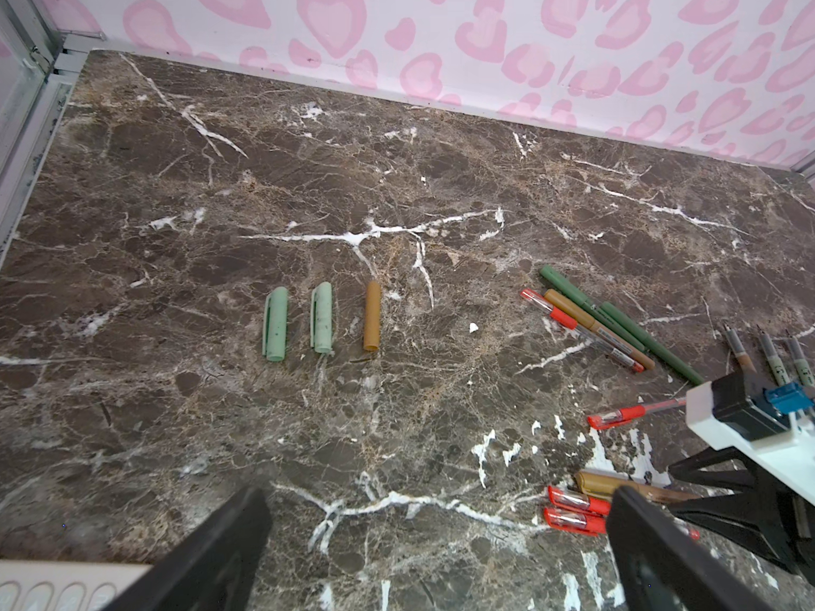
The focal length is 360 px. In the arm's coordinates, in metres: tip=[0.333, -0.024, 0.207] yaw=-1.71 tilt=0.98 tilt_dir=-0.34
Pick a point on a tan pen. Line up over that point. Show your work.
Tan pen: pixel (552, 295)
Spot straight below the gripper: (360, 503)
Offset right in the image ≈ 0.183 m
Offset up in the image ≈ 0.182 m
Image right, in the arm's axes = (cos(yaw), sin(yaw)) = (cos(-1.71), sin(-1.71)) = (-0.139, -0.990)
Image up, in the arm's axes = (-sin(yaw), cos(yaw)) = (0.990, -0.139)
Move = offset right · image right + offset up · image up = 0.183 · (-0.139, -0.990) + 0.182 · (0.990, -0.139) = (0.155, -0.206) m
Goal = tip + move = (0.333, -0.024) + (0.155, -0.206) = (0.488, -0.230) m
Length of the move = √(0.155² + (-0.206)²) = 0.258 m
Lined up before moving (within 0.02 m)? 0.258 ≥ 0.02, so no
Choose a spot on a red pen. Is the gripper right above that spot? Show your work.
Red pen: pixel (606, 419)
Spot straight below the gripper: (360, 503)
Offset right in the image ≈ 0.225 m
Offset up in the image ≈ 0.065 m
Image right, in the arm's axes = (cos(yaw), sin(yaw)) = (cos(-1.71), sin(-1.71)) = (-0.139, -0.990)
Image up, in the arm's axes = (-sin(yaw), cos(yaw)) = (0.990, -0.139)
Move = offset right · image right + offset up · image up = 0.225 · (-0.139, -0.990) + 0.065 · (0.990, -0.139) = (0.033, -0.232) m
Goal = tip + move = (0.333, -0.024) + (0.033, -0.232) = (0.366, -0.256) m
Length of the move = √(0.033² + (-0.232)²) = 0.234 m
Lined up (within 0.02 m)? 0.234 ≥ 0.02, so no
